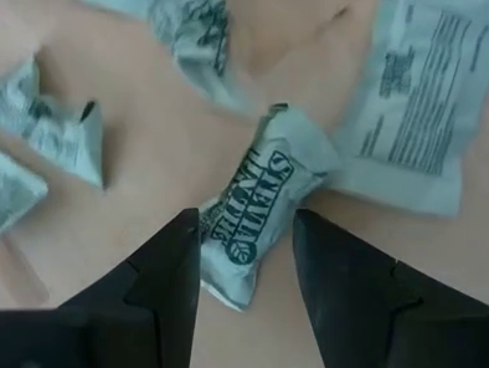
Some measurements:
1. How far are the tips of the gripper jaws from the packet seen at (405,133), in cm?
Roughly 4.7 cm
